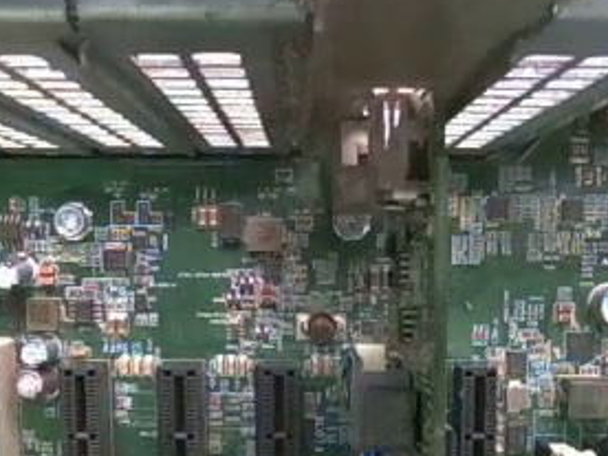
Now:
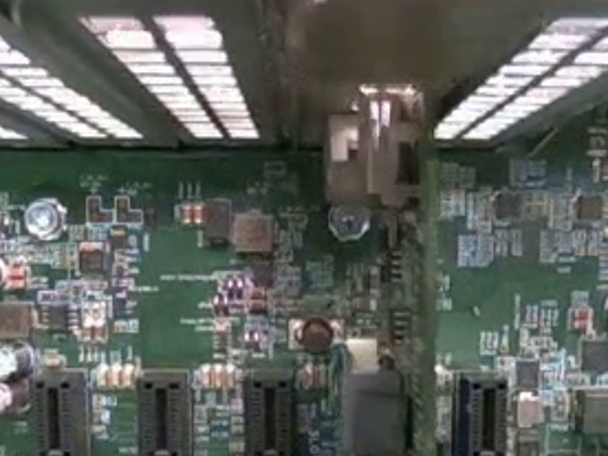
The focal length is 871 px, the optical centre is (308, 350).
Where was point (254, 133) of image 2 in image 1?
[266, 143]
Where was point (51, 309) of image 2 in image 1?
[78, 304]
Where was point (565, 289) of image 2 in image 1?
[550, 285]
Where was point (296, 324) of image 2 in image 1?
[302, 318]
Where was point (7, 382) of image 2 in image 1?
[38, 370]
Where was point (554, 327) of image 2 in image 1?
[540, 320]
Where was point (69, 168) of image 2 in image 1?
[95, 174]
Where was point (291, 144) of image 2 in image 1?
[299, 153]
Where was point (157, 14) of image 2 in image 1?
[195, 53]
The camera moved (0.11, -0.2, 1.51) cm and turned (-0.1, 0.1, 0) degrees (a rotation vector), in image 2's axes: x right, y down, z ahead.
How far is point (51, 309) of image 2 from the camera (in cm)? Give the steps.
In image 1: (78, 304)
Lens distortion: small
Without the rotation = (78, 304) rotated by (0.1, -0.1, 0) degrees = (76, 302)
Shift in x = 76 - 51 = 25 px
Pixels from centre = 76 - 308 = -232 px
Depth = (focal length × move right - pixels from centre × move ahead) / shift = (871 × 0.11 - (-232) × 1.51) / 25 = (95.81 - (-350.32)) / 25 = 446.13 / 25 = 17.8 cm
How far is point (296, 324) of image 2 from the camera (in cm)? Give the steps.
In image 1: (302, 318)
Lens distortion: small
Without the rotation = (302, 318) rotated by (0.1, -0.1, 0) degrees = (300, 316)
Shift in y = 316 - 324 = -8 px, too small to triangulate
Estimated depth ≈ 17.0 cm
